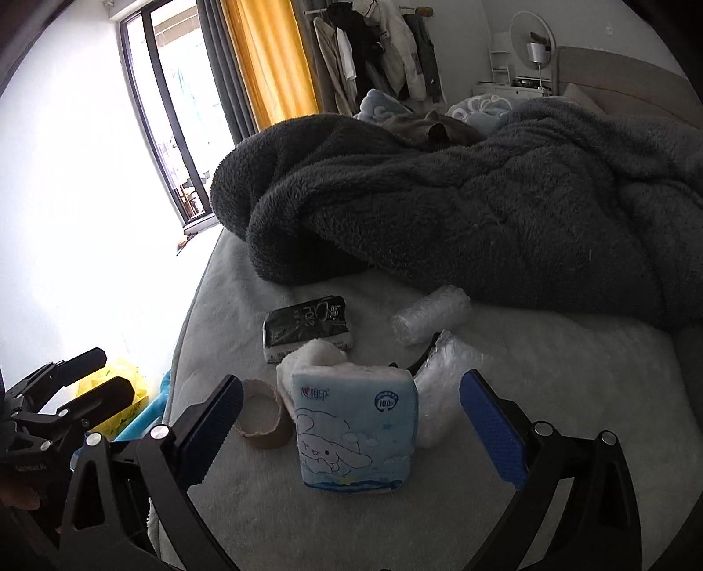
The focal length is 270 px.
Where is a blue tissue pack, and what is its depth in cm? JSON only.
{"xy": [356, 431], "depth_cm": 11.0}
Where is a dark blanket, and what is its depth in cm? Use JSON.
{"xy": [462, 211], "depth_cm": 21.5}
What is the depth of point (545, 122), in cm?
22.5
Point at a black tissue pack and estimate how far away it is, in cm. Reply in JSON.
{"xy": [307, 327], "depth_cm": 21.5}
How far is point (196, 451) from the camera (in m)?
0.064
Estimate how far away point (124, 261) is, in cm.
111.4
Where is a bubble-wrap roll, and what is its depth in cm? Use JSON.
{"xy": [433, 314], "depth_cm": 18.9}
